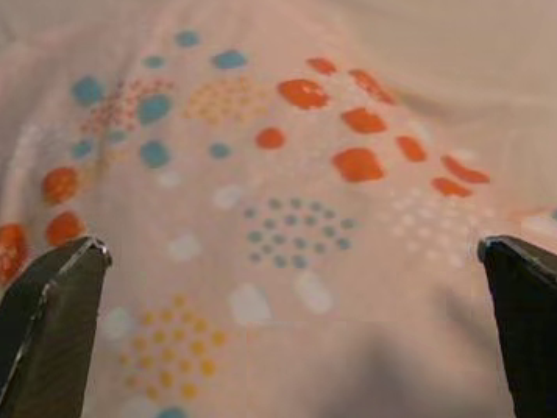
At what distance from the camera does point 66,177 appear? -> That's 44.0 cm.
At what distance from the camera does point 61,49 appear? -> That's 55.7 cm.
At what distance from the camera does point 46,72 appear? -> That's 53.7 cm.
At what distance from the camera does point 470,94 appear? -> That's 60.9 cm.
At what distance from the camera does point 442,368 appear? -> That's 32.8 cm.
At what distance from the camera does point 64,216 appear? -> That's 41.5 cm.
